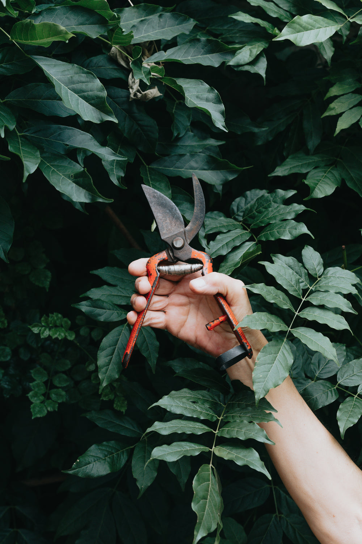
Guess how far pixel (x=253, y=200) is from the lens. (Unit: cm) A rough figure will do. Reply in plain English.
In this image, the depth of pixel (x=253, y=200) is roughly 62cm.
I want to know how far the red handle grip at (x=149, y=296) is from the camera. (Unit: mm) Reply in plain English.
The camera sees the red handle grip at (x=149, y=296) at a depth of 541mm.
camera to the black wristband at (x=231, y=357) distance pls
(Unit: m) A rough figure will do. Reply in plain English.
The black wristband at (x=231, y=357) sits 0.53m from the camera.
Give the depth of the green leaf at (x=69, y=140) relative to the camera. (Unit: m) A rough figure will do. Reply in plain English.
Seen from the camera, the green leaf at (x=69, y=140) lies at a depth of 0.53m.
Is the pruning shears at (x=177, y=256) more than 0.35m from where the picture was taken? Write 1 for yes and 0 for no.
1
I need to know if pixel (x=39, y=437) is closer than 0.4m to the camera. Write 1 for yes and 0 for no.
0
